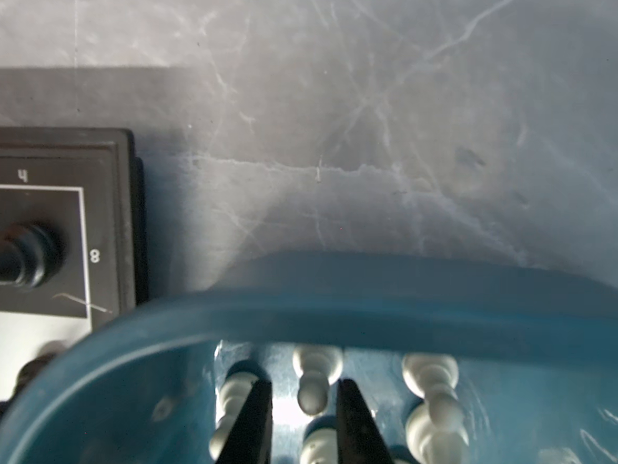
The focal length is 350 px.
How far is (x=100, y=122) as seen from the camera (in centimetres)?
11.2

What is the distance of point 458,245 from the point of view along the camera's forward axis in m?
0.108

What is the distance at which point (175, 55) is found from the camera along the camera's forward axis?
10.5 cm

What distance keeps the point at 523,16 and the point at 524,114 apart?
0.025 meters

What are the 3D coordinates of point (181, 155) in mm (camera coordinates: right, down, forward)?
(-41, -23, 111)

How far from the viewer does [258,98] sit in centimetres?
10.5

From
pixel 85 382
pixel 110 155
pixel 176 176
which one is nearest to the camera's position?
pixel 85 382

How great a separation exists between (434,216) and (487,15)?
0.179 ft

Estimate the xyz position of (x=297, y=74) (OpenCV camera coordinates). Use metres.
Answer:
(-0.003, -0.044, 0.103)

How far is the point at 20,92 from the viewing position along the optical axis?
4.45 inches

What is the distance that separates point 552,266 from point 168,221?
0.390 feet

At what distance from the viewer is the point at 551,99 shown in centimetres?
9.7

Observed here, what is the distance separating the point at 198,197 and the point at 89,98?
0.047m

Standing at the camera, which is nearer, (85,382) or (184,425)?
(85,382)

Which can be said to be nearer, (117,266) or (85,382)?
(85,382)

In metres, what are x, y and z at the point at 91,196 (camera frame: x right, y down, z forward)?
(-0.060, -0.010, 0.096)

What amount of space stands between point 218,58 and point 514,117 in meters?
0.089

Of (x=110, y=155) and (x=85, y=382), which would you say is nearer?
(x=85, y=382)

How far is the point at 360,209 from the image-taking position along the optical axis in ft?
0.359

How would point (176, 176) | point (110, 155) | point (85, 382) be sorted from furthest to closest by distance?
1. point (176, 176)
2. point (110, 155)
3. point (85, 382)

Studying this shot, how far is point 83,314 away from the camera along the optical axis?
0.104 metres

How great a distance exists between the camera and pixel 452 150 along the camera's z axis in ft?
0.337

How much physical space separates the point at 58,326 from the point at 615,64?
0.562 feet
